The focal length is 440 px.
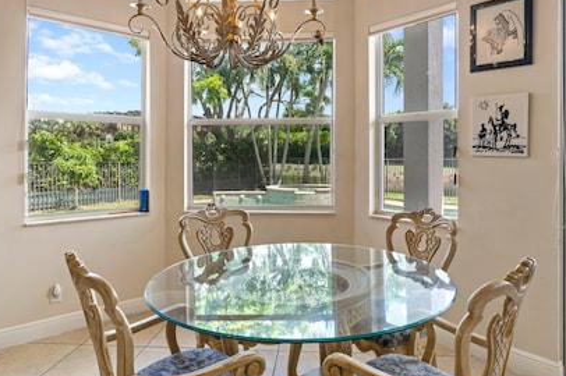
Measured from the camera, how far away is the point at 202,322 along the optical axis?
164 cm

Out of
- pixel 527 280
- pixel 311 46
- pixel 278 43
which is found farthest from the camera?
pixel 311 46

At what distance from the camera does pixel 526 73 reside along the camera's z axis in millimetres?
2627

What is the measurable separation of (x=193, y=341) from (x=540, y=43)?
310cm

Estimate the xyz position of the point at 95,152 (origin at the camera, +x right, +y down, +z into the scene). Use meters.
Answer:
(-1.55, -0.30, 3.64)

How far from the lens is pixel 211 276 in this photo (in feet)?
7.31

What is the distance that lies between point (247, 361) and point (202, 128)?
9.05ft

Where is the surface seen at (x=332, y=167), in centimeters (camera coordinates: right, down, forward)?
(44, -19, 386)

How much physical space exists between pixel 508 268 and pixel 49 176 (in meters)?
3.37

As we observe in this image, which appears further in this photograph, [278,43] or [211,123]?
[211,123]

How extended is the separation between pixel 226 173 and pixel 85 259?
133 cm

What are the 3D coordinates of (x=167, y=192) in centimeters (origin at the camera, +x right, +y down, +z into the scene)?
(-102, 3, 393)

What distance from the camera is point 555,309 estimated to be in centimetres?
265

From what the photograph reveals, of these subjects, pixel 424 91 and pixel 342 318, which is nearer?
pixel 342 318

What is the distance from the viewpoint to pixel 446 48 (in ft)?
10.5

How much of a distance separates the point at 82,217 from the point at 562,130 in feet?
11.3

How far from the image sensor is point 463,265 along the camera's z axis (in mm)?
3088

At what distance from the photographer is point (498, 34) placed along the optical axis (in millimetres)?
2726

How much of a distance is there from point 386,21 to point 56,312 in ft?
11.3

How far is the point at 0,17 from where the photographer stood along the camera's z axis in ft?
9.95

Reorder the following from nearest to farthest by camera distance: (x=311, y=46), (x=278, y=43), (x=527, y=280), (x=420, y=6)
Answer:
(x=527, y=280)
(x=278, y=43)
(x=420, y=6)
(x=311, y=46)

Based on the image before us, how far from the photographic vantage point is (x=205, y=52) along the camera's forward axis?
2138mm

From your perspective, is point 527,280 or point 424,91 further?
point 424,91
